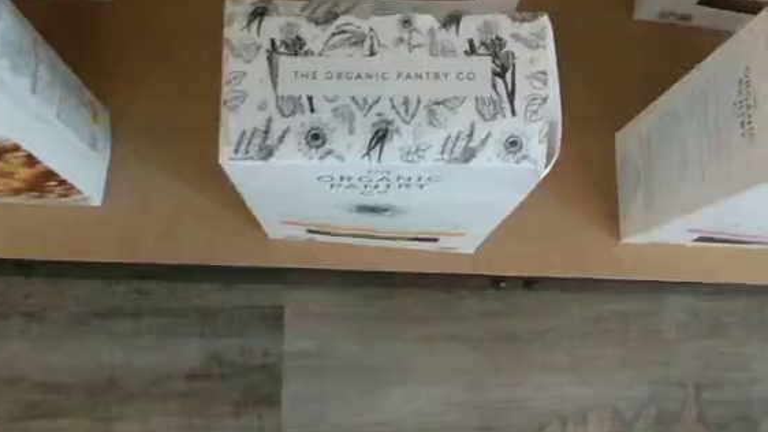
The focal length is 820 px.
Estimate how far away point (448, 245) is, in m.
0.449
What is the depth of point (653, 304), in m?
0.538
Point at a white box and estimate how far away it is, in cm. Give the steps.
Pixel: (377, 129)
Edge pixels: (222, 117), (559, 136)
Size in pixels = sqrt((559 - 222)**2 + (136 - 117)**2) = 338 px
Physical size ~ 12.3 cm
Distance from the camera = focal length * physical size / size in pixels = 820 * 12.3 / 338 = 29.8 cm
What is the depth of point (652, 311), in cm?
53.7
